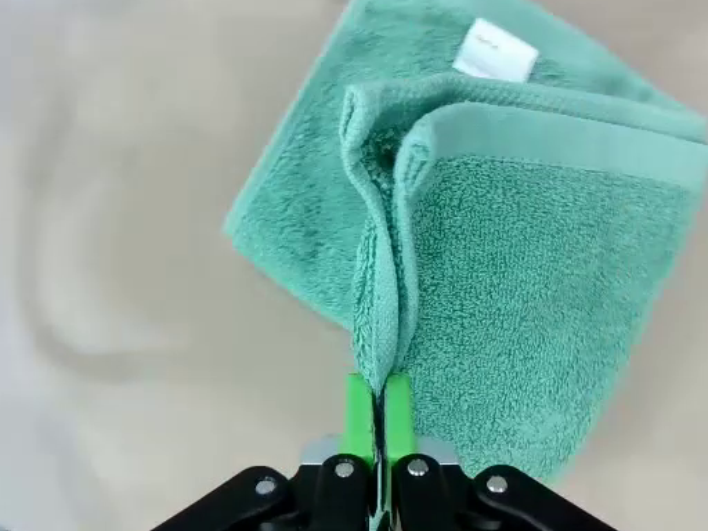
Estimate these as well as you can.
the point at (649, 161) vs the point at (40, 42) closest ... point at (649, 161)
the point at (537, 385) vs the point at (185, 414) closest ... point at (537, 385)
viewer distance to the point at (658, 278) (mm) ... 200
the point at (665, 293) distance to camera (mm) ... 214
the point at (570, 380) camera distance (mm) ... 206
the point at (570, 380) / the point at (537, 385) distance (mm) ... 16
